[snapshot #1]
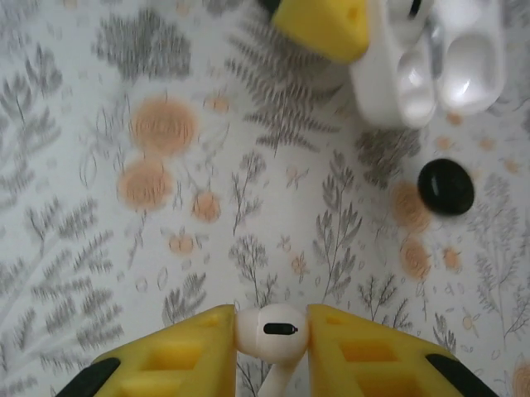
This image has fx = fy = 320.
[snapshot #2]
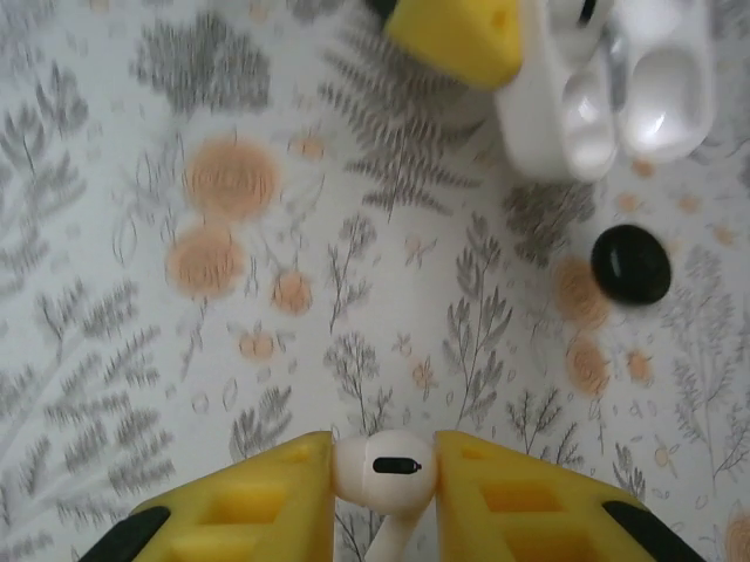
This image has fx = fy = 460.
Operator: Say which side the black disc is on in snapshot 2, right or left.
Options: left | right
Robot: right
